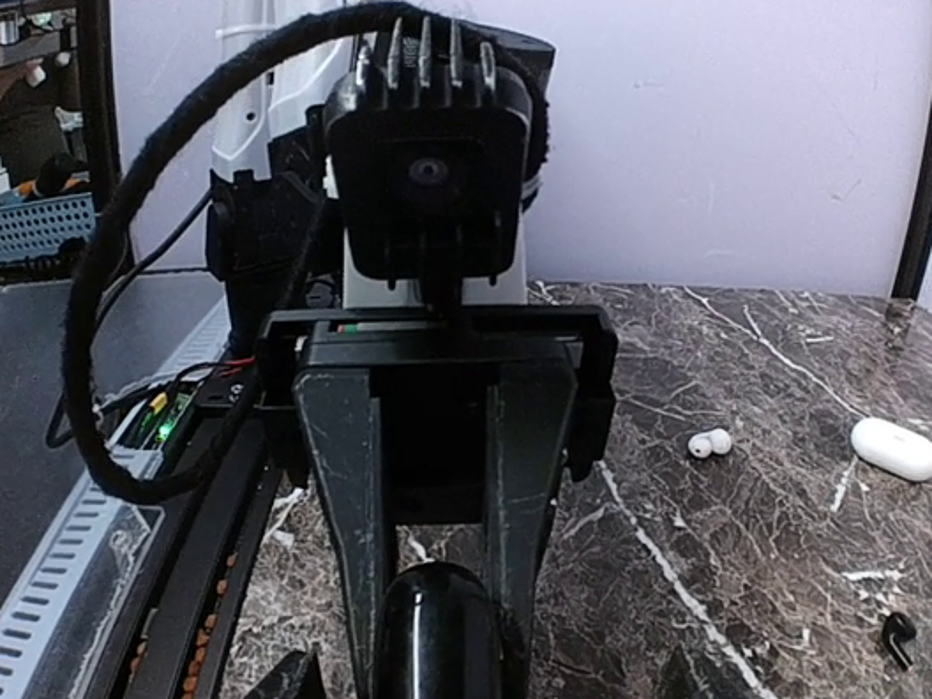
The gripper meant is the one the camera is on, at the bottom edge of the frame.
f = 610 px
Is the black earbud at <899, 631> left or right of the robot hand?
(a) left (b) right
(b)

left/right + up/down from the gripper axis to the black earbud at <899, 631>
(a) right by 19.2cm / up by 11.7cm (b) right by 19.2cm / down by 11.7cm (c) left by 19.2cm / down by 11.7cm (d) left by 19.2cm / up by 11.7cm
(b)

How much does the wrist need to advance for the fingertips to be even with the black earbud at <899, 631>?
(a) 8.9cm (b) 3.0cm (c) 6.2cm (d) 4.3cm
(a)

